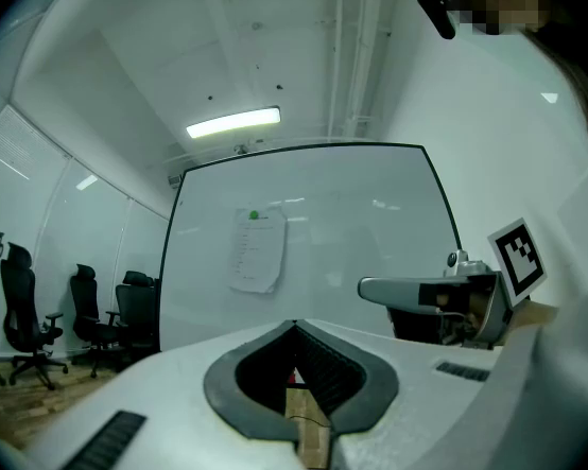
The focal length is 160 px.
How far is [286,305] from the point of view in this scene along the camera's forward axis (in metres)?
0.46

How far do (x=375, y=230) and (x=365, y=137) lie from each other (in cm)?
255.4

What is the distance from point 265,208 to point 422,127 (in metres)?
1.60

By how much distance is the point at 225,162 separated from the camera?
704mm

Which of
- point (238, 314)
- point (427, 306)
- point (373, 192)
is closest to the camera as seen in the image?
point (427, 306)

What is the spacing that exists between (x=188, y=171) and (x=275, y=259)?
2.293 feet

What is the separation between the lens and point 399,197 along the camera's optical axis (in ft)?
1.73

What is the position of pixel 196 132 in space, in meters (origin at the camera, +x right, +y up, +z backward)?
(-1.221, 1.324, -1.657)

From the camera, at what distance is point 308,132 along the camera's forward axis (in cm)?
244.4

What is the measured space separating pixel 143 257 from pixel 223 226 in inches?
97.01

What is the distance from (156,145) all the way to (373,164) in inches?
133.29

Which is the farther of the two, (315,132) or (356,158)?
(315,132)

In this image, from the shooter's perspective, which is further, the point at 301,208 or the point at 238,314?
the point at 301,208

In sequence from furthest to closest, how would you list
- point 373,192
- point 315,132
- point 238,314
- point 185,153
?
point 185,153
point 315,132
point 373,192
point 238,314

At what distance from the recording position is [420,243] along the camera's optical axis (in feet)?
1.53

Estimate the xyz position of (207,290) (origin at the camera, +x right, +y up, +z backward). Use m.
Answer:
(-0.312, -0.198, -0.515)

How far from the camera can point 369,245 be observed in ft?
1.60

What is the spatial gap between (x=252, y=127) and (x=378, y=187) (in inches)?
103.67

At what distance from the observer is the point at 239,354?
0.194 feet

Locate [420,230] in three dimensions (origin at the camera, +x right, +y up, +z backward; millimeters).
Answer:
(444, 19, -478)

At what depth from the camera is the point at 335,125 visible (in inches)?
88.34

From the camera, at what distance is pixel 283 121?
2.29 m

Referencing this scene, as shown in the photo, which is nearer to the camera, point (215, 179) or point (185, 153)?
point (215, 179)
